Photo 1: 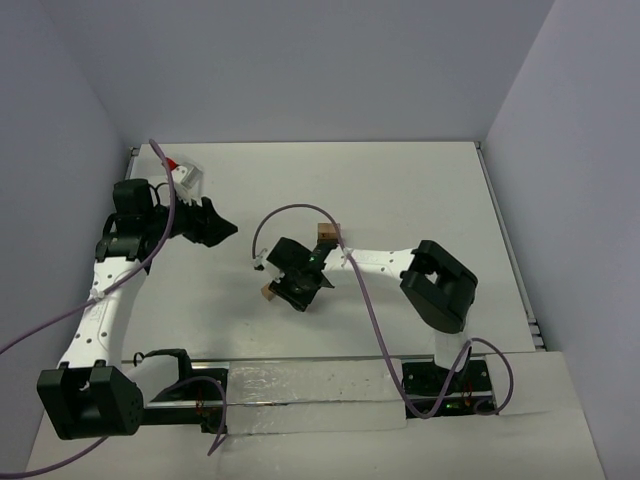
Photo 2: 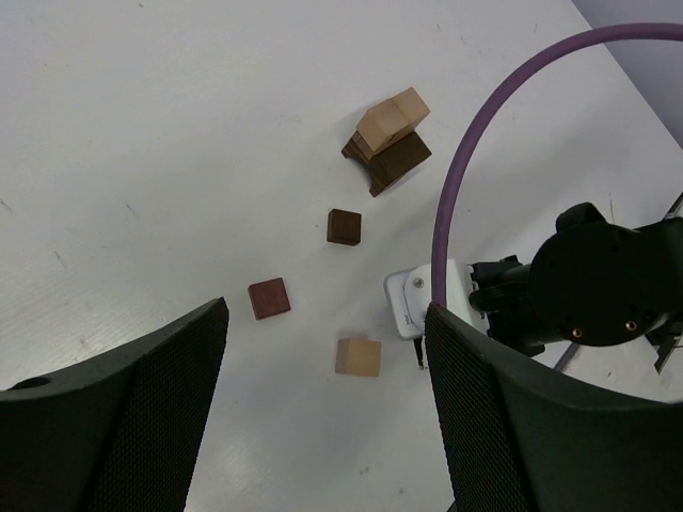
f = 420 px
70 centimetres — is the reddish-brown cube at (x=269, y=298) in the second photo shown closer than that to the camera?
Yes.

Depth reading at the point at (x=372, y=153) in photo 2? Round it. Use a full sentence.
In camera coordinates, the point at (x=372, y=153) in photo 2 has a depth of 39 centimetres.

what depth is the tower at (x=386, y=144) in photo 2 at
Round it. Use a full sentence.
Relative to the camera, the tower at (x=386, y=144) in photo 2 sits at a depth of 39 centimetres.

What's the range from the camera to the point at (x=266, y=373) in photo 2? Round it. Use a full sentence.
The image puts the point at (x=266, y=373) in photo 2 at a depth of 35 centimetres.

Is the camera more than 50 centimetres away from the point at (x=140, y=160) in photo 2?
No.

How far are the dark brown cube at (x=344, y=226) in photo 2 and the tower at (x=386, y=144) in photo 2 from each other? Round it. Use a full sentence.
From the dark brown cube at (x=344, y=226) in photo 2 to the tower at (x=386, y=144) in photo 2 it is 9 centimetres.

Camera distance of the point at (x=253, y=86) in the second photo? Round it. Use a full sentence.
The camera depth at the point at (x=253, y=86) in the second photo is 41 centimetres.

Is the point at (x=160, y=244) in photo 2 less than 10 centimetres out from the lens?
No.

